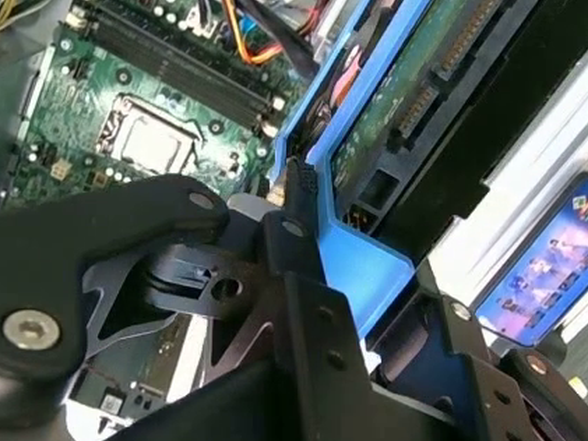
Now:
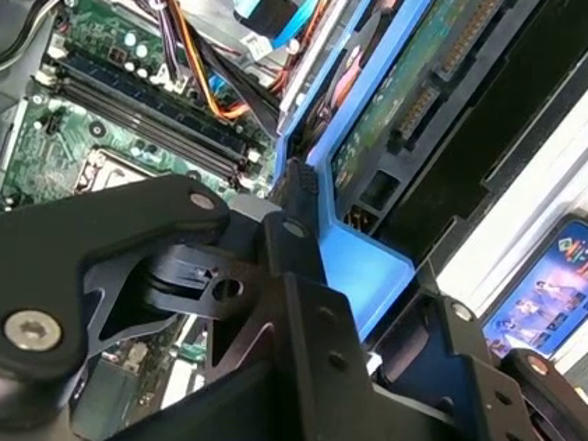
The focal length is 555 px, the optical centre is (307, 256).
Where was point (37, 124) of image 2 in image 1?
[64, 70]
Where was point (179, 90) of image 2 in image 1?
[208, 34]
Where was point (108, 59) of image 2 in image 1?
[137, 4]
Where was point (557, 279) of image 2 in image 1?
[571, 238]
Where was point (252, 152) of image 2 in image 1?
[277, 100]
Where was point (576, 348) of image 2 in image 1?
[586, 310]
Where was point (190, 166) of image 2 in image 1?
[214, 115]
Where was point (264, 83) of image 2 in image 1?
[294, 25]
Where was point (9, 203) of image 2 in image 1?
[33, 150]
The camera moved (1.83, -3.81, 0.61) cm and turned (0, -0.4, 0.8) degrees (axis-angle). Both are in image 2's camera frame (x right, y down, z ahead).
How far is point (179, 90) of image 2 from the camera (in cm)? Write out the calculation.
Match in image 1: (208, 34)
Lens distortion: small
Without the rotation = (208, 34) rotated by (0, 0.4, -0.8) degrees = (209, 36)
Parallax in y = 36 - 90 = -54 px
Pixels from centre = 36 - 256 = -220 px
Depth = (focal length · move down - pixels from centre · move ahead) / parallax = (555 · (-3.81) - (-220) · 0.61) / (-54) = (-2114.55 - (-134.2)) / (-54) = -1980.35 / (-54) = 36.7 cm
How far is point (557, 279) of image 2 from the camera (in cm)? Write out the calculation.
Match in image 1: (571, 238)
Lens distortion: small
Without the rotation = (571, 238) rotated by (0, 0.4, -0.8) degrees = (575, 234)
Parallax in y = 234 - 279 = -45 px
Pixels from centre = 234 - 256 = -22 px
Depth = (focal length · move down - pixels from centre · move ahead) / parallax = (555 · (-3.81) - (-22) · 0.61) / (-45) = (-2114.55 - (-13.42)) / (-45) = -2101.13 / (-45) = 46.7 cm
